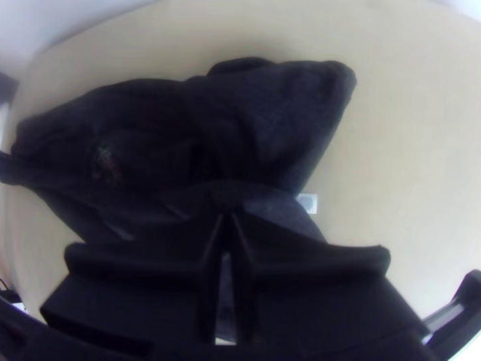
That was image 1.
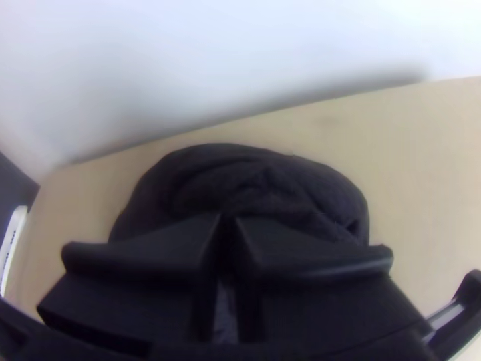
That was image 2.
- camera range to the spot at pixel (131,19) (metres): 0.292
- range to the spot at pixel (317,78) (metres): 0.378
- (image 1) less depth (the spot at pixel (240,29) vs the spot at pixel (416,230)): spot at pixel (416,230)
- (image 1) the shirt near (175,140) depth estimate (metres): 0.201
